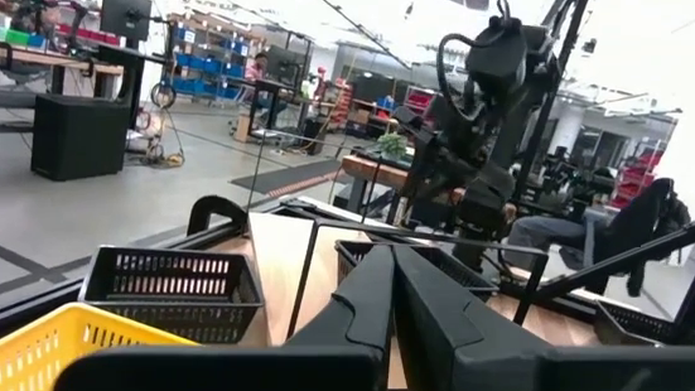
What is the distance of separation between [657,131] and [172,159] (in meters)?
4.757

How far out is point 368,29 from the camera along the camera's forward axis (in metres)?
4.705

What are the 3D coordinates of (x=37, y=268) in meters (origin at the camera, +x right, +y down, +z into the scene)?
(-1.428, 0.334, 1.910)

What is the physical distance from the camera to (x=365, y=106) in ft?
15.902

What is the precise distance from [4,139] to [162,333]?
163.66 inches

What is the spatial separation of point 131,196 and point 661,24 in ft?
16.148

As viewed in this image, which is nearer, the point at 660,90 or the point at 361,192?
the point at 361,192

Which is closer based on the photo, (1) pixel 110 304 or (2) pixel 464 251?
(1) pixel 110 304

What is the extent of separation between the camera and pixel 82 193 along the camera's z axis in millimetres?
2825

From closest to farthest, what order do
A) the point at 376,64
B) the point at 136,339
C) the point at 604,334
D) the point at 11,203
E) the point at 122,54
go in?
the point at 136,339, the point at 604,334, the point at 11,203, the point at 122,54, the point at 376,64

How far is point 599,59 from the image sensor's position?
3955mm

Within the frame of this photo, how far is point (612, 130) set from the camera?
403.3 cm

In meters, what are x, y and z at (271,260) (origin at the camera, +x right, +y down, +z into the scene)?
(-0.093, 0.080, 0.509)

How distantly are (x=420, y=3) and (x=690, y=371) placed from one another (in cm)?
502.3

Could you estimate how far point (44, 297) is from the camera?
386 mm

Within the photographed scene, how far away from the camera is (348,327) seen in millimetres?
63

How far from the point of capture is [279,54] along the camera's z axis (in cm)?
483.6

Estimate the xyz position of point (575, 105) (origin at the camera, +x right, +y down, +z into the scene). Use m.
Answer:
(2.331, -0.920, 4.063)

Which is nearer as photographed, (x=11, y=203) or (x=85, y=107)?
(x=11, y=203)

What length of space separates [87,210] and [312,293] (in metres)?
2.684

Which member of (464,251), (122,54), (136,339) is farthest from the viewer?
(122,54)

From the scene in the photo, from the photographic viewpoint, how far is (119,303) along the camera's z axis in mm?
350

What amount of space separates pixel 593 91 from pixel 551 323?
4.249 meters
